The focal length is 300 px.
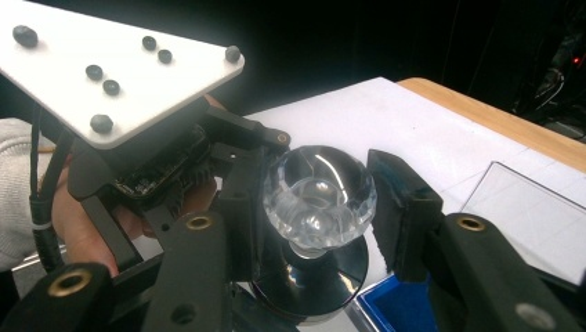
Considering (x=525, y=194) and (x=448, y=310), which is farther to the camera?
(x=525, y=194)

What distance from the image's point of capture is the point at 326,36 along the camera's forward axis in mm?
1064

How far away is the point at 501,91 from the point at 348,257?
151.9 cm

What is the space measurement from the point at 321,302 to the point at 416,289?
0.145m

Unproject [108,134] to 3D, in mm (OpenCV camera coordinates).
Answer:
(-51, -9, 83)

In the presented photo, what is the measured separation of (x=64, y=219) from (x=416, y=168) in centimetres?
33.3

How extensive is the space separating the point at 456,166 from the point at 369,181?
315 mm

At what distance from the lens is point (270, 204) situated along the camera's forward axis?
8.7cm

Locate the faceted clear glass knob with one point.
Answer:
[319, 195]

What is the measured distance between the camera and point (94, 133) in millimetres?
82

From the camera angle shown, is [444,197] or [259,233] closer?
[259,233]

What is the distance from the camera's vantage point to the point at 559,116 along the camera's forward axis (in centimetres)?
157.2

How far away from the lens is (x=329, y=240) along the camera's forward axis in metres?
0.082

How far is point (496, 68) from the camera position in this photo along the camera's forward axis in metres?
1.211

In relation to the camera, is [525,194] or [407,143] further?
[407,143]

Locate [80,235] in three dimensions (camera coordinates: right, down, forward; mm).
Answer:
(-97, 32, 137)

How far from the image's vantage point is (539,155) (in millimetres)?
357

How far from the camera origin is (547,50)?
1403mm
